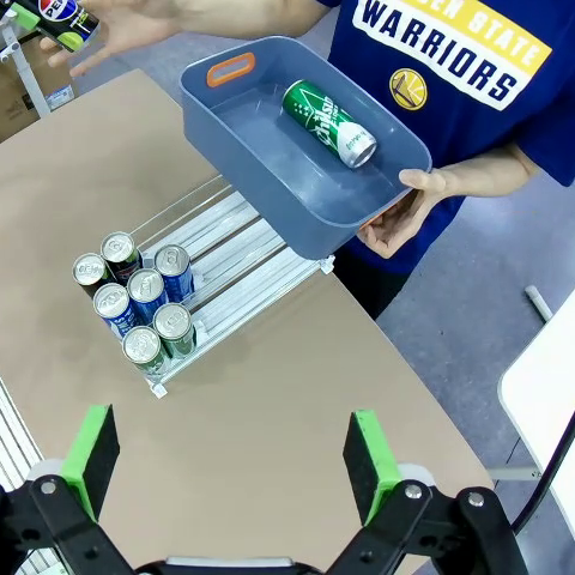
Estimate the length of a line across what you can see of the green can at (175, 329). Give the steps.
Actual span: about 4.7 cm
Edge pixels: (160, 337), (192, 322)
Span in pixels = sqrt((192 - 160)^2 + (337 - 322)^2) = 35 px
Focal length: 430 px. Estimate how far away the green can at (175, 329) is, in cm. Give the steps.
Distance = focal length * actual span / span in pixels = 430 * 4.7 / 35 = 57.7 cm
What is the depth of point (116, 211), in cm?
80.2
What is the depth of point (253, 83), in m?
0.554
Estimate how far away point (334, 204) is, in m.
0.527
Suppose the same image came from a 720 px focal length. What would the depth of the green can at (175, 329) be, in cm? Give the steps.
Distance = focal length * actual span / span in pixels = 720 * 4.7 / 35 = 96.7 cm
